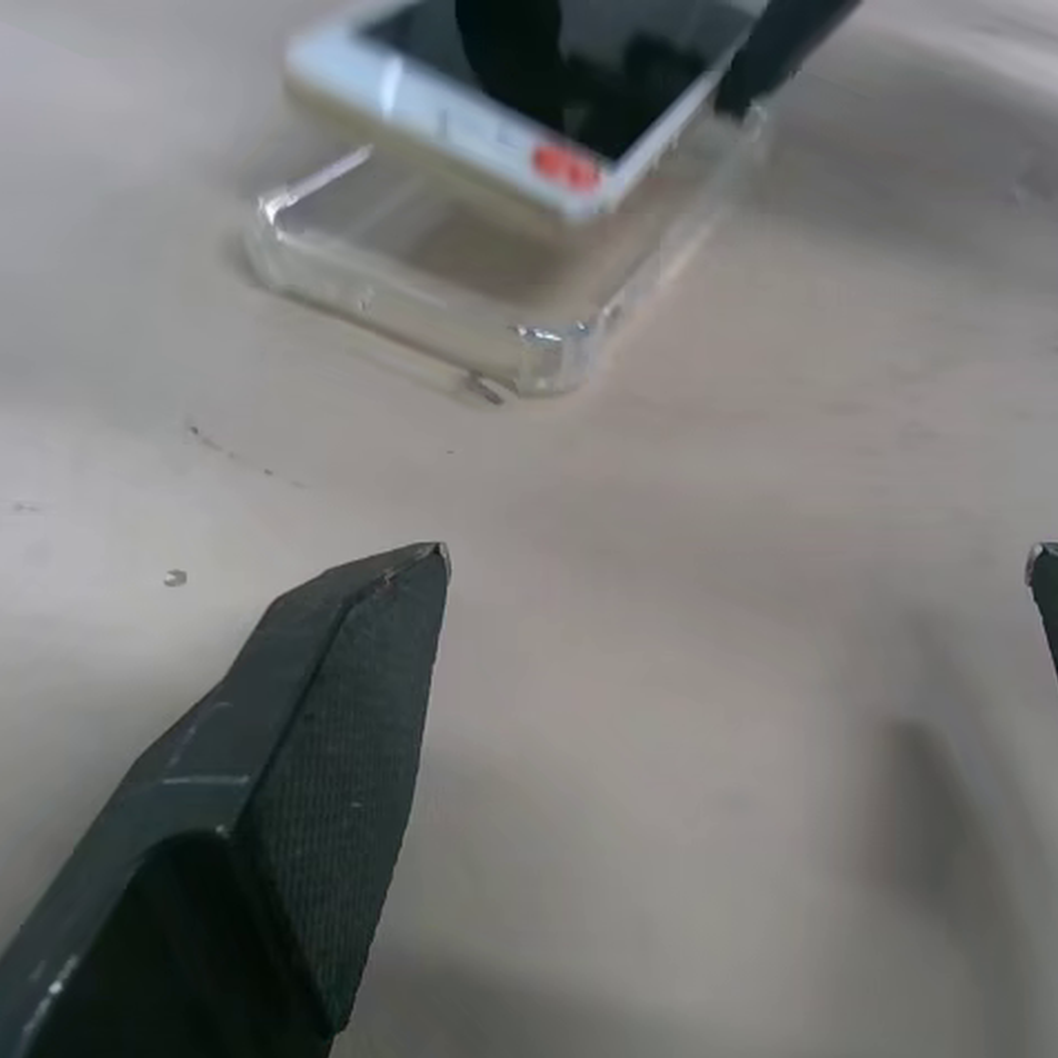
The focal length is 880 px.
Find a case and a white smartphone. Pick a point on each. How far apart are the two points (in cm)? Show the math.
Case: at (523, 305), depth: about 14.3 cm
White smartphone: at (574, 121), depth: about 14.7 cm
Offset across the image: about 3.3 cm
Depth offset = 14.7 - 14.3 = 0.4 cm
Distance = sqrt(offset across the image^2 + depth offset^2) = sqrt(3.3^2 + 0.4^2) = 3.3 cm
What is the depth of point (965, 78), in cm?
27.0
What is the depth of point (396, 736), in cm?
8.3
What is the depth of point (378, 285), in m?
0.138
